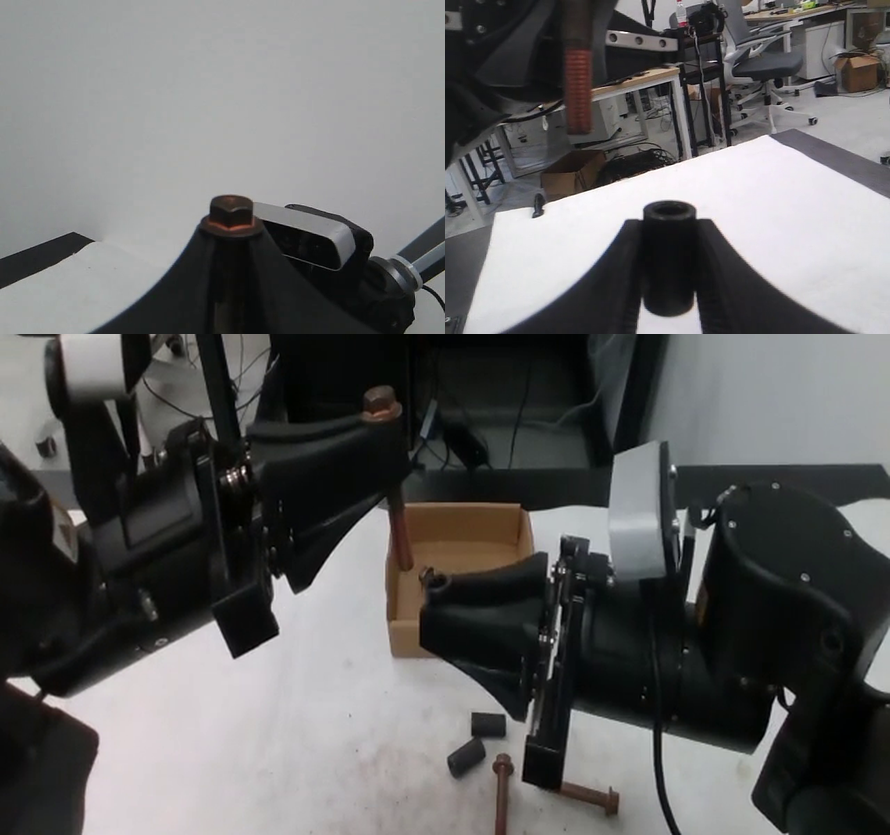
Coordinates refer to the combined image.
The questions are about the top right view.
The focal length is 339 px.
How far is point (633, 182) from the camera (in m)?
0.693
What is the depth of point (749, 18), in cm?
328.7
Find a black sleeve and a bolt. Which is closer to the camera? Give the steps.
Black sleeve: pixel (669, 257), depth ≈ 10.6 cm
Bolt: pixel (538, 204), depth ≈ 67.0 cm
Compare the depths: 10.6 < 67.0
Answer: black sleeve
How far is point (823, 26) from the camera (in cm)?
308.1
